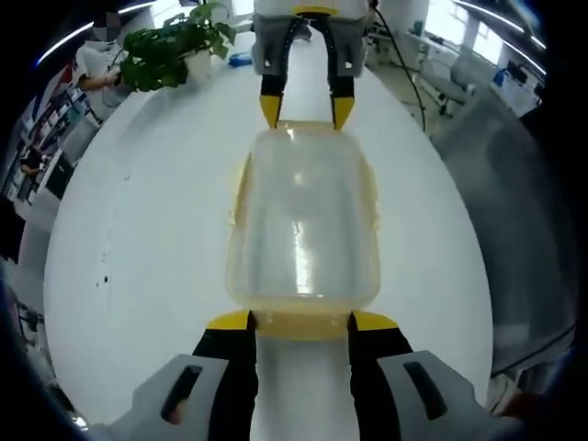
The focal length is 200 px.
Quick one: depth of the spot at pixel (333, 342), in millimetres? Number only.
164
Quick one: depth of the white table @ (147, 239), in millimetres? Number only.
219
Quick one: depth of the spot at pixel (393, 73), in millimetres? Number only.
2010
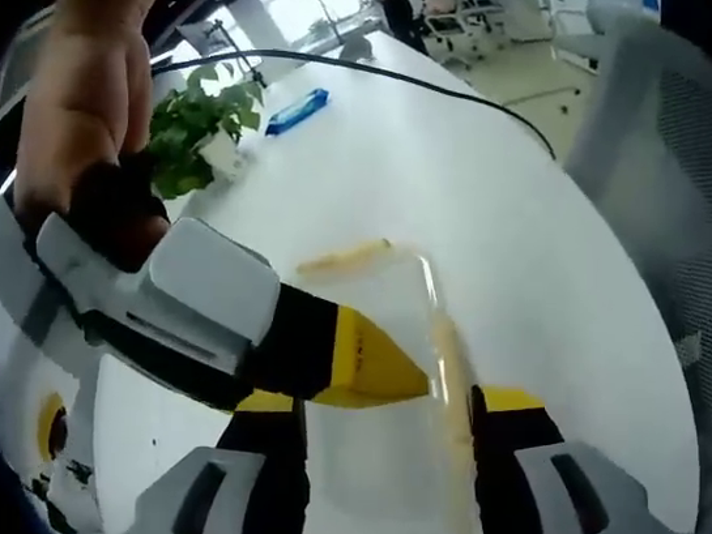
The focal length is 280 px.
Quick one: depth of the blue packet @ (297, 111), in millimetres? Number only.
580
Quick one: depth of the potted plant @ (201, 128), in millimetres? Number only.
460
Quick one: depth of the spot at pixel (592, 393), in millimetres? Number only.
112
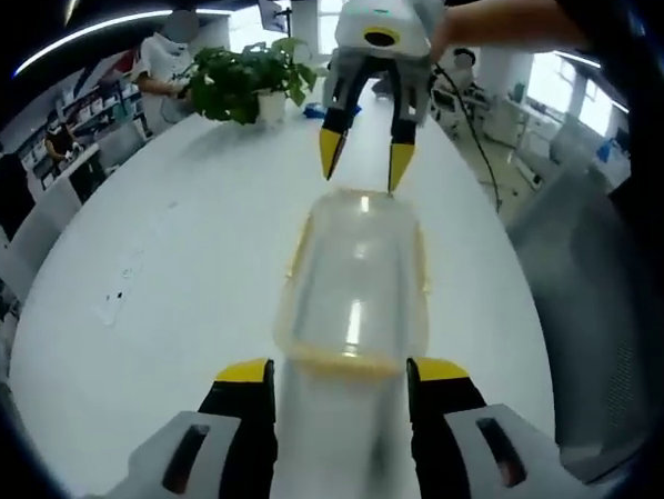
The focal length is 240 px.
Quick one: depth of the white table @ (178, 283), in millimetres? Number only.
263
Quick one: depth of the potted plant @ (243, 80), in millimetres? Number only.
430
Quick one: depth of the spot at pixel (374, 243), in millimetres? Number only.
301
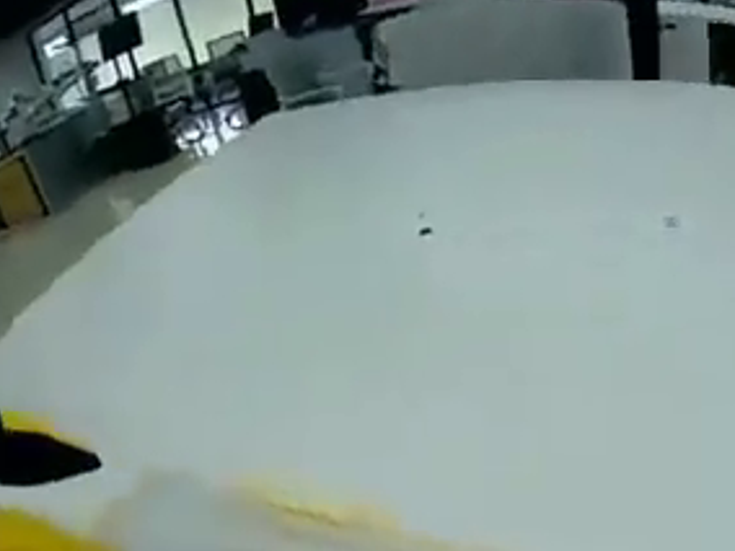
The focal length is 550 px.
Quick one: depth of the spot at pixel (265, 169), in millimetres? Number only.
794
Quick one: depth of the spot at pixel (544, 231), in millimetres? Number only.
436
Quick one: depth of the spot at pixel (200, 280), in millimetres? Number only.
523
